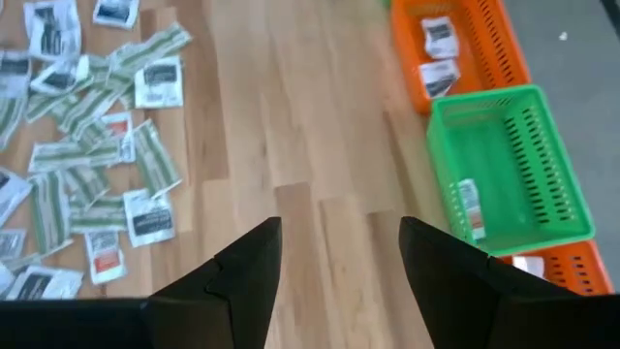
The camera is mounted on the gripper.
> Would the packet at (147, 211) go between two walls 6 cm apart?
yes
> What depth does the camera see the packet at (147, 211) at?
The depth is 31.9 cm.
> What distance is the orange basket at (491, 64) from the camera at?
Around 35.0 cm.
